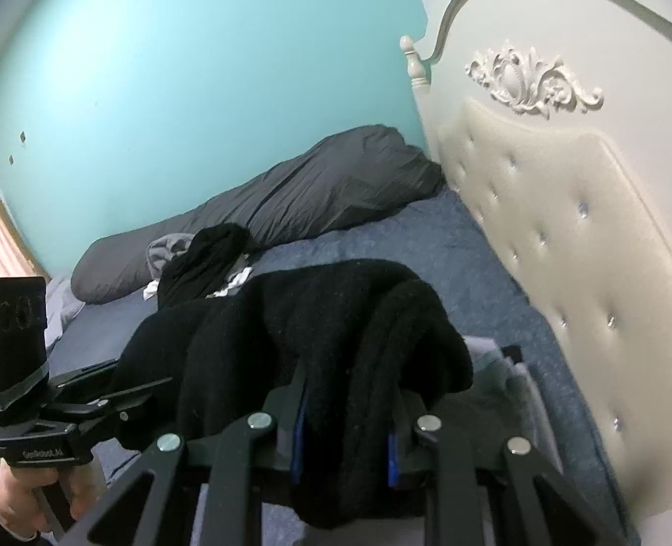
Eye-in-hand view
<question>If I'm looking through this camera, how far away is the point at (522, 366)?
A) 29.2cm
B) 128.6cm
C) 47.9cm
D) 78.4cm</question>
<answer>A)</answer>
<question>Checking: how far is the cream tufted headboard at (565, 246) from the point at (563, 298)?
A) 12.4cm
B) 8.6cm</question>
<answer>B)</answer>
<question>Camera distance of the cream tufted headboard at (565, 246)?
A) 57.7cm
B) 33.4cm</question>
<answer>B)</answer>
<question>Depth reading at the point at (563, 298)?
A) 54.4cm
B) 121.3cm
C) 36.4cm
D) 81.2cm</question>
<answer>C)</answer>
<question>Camera distance of the dark grey duvet roll at (321, 197)?
A) 193.2cm
B) 91.3cm</question>
<answer>B)</answer>
<question>What depth would a depth sensor at the camera report for the point at (372, 363)?
A) 4.3cm
B) 2.1cm
C) 8.9cm
D) 1.0cm</question>
<answer>C)</answer>
<question>What's the straight distance from the point at (372, 363) over to the dark grey duvet roll at (321, 197)?
A) 128.3cm
B) 86.7cm
C) 190.1cm
D) 58.5cm</question>
<answer>B)</answer>
<question>What's the depth to the point at (456, 53)?
A) 48.5cm
B) 26.1cm
C) 14.1cm
D) 90.1cm</question>
<answer>A)</answer>
